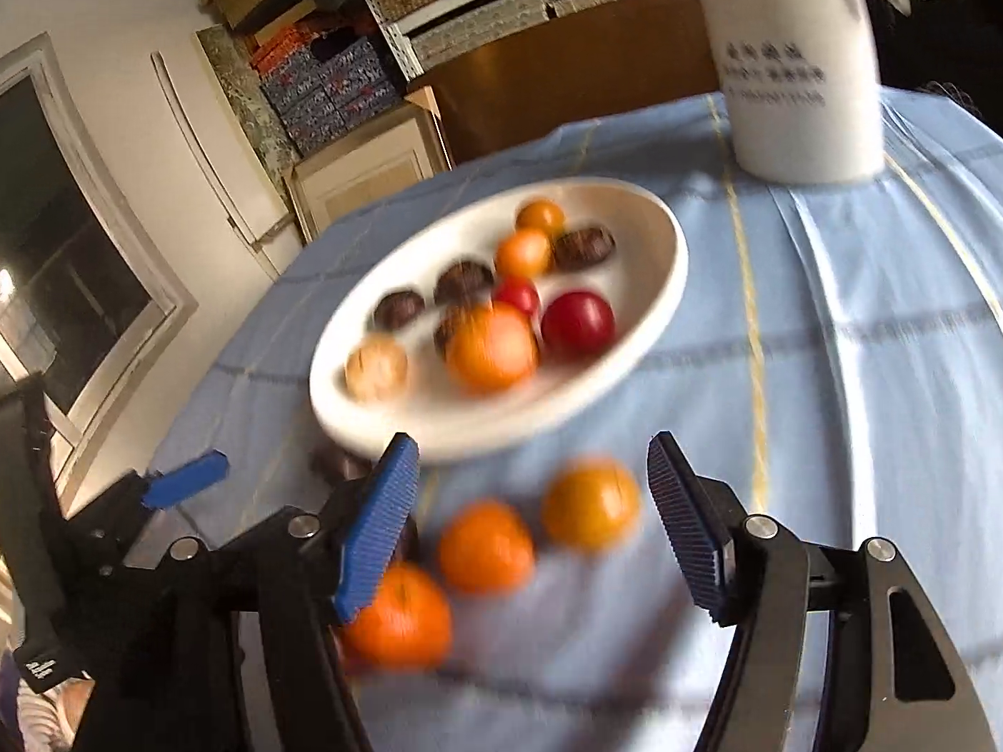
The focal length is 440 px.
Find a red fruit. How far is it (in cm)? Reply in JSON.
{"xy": [577, 326], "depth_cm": 20.9}
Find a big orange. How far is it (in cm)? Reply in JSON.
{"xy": [486, 552], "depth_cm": 14.8}
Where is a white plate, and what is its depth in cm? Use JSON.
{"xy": [641, 278], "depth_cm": 25.6}
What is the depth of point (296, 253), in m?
1.433
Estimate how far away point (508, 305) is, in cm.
25.4
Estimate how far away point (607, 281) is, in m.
0.273
